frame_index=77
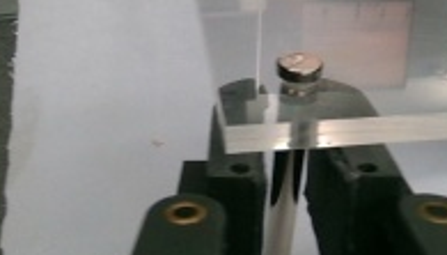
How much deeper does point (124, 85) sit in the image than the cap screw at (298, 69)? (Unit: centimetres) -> 9.3 cm.
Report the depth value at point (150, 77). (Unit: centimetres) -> 18.2 cm.
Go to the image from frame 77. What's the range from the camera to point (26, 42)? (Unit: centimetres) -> 19.3 cm.
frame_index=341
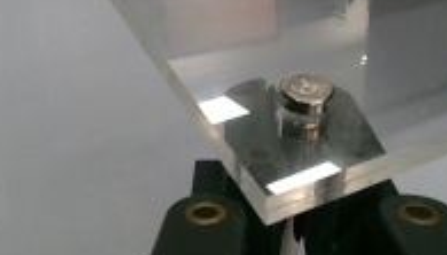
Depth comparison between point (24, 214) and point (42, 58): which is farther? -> Point (42, 58).
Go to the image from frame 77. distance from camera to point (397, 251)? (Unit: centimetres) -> 7.1 cm.
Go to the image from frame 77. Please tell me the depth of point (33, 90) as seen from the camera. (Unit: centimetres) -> 17.6 cm.
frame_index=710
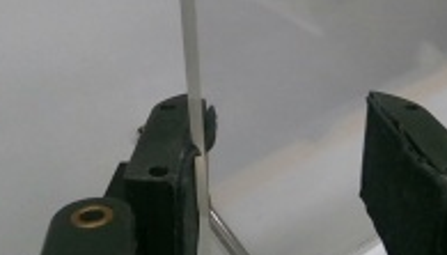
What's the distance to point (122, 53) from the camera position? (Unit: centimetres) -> 18.7 cm.
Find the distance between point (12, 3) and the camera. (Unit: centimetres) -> 19.5 cm.
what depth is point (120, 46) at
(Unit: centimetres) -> 18.9 cm.
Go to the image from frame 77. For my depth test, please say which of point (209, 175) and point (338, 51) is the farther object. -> Point (338, 51).
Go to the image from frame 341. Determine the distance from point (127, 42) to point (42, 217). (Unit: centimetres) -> 6.8 cm.
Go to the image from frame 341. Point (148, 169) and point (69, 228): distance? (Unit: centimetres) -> 2.6 cm.
